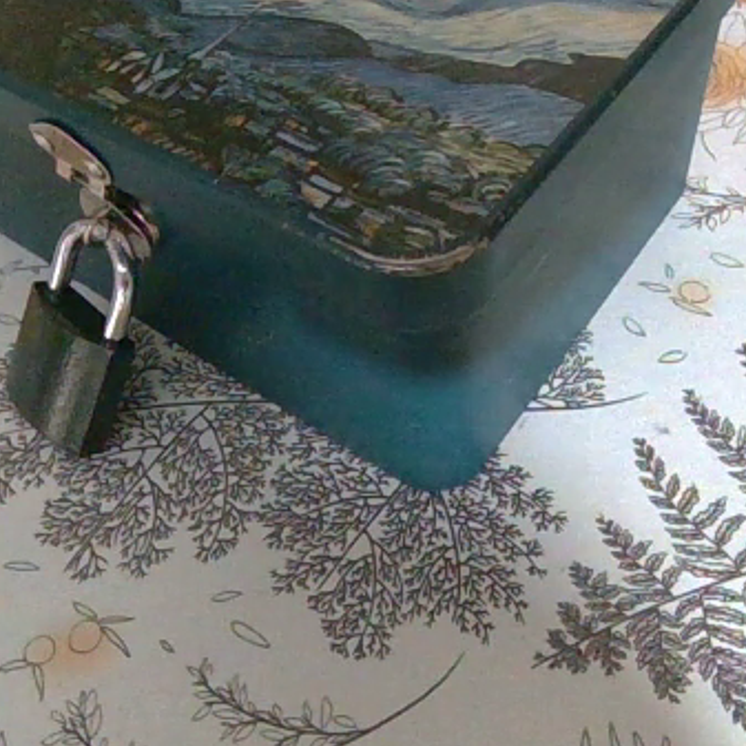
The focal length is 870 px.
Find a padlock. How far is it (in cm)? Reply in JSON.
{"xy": [71, 359], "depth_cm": 18.7}
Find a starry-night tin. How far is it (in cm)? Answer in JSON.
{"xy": [390, 74], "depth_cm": 16.0}
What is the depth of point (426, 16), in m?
0.172
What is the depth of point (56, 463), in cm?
19.8
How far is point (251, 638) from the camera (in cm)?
16.8
